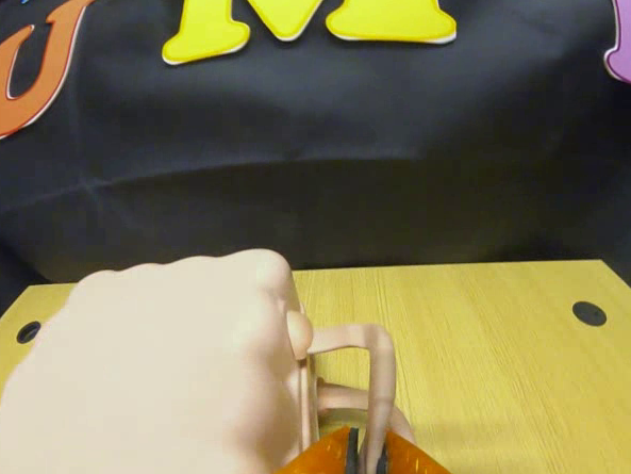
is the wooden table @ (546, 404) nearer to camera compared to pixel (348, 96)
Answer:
yes
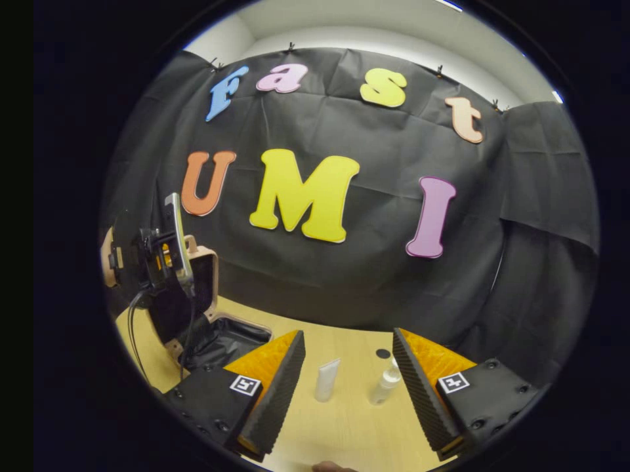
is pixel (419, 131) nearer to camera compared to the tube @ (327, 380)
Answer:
no
